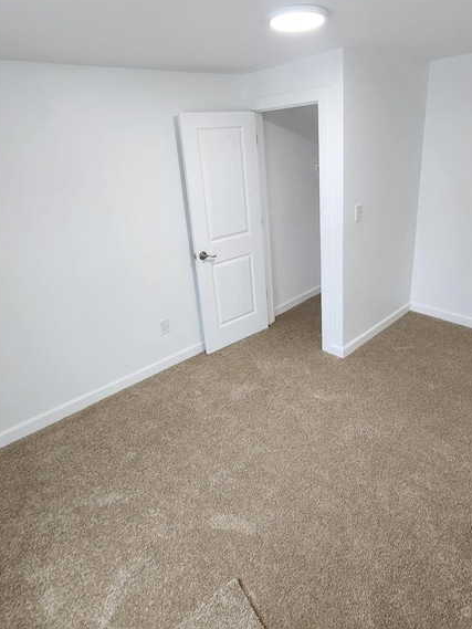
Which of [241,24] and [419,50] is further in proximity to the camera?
[419,50]

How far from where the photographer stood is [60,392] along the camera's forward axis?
2689 millimetres

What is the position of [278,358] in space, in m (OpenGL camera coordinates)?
(0.35, -0.33, -3.14)

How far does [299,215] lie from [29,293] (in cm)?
253

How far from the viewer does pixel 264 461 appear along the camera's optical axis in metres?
2.24

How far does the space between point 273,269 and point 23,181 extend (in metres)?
2.27

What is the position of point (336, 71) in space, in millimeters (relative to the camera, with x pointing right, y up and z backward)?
(648, 1569, -2172)

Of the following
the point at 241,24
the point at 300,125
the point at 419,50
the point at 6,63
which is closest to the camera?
the point at 241,24

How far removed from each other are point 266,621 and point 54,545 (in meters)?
1.02

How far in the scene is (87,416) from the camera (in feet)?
8.99

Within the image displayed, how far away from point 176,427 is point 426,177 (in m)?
2.92

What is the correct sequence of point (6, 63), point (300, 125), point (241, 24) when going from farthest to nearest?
point (300, 125)
point (6, 63)
point (241, 24)

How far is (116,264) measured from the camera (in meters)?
2.66

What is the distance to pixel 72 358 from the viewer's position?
2665 millimetres

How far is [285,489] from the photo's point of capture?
2077 millimetres

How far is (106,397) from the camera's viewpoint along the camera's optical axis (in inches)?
114

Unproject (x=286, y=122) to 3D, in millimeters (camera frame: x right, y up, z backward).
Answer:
(485, 1835, -3288)

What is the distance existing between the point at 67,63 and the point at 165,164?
842mm

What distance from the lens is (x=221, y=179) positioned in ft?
9.32

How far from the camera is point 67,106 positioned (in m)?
2.16

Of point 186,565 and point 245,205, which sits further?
point 245,205

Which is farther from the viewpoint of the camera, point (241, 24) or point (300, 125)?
point (300, 125)

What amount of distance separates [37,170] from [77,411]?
5.39 feet
